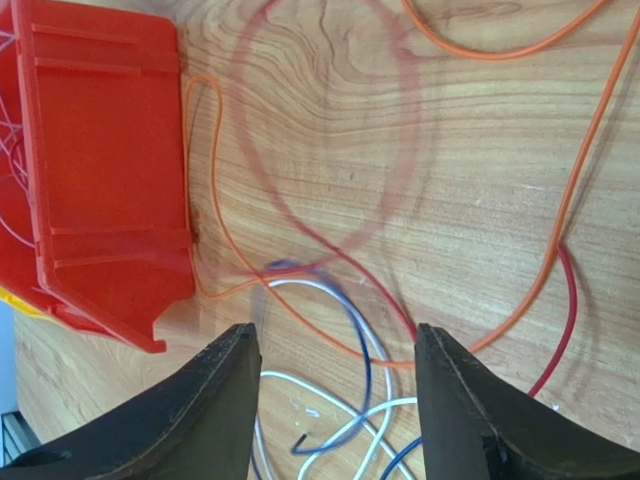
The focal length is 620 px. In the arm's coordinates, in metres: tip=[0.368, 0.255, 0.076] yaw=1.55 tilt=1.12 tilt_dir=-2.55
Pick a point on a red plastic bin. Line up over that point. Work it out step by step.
Red plastic bin: at (85, 71)
Spot straight below the gripper: (486, 317)
Error right in the picture ≈ -0.185 m
Error up in the picture ≈ 0.102 m
Picture right, in the arm's axes = (cos(yaw), sin(yaw)) = (cos(1.55), sin(1.55)) = (0.021, 1.000)
Picture up, in the arm's axes = (-sin(yaw), cos(yaw)) = (-1.000, 0.021)
Move = error right × picture right + error up × picture up = -0.185 × (0.021, 1.000) + 0.102 × (-1.000, 0.021) = (-0.106, -0.183) m
Target = tip + move = (0.368, 0.255) + (-0.106, -0.183) = (0.262, 0.072) m
Length of the move = √((-0.106)² + (-0.183)²) = 0.211 m
Lined up before moving (within 0.02 m)? 0.211 ≥ 0.02, so no
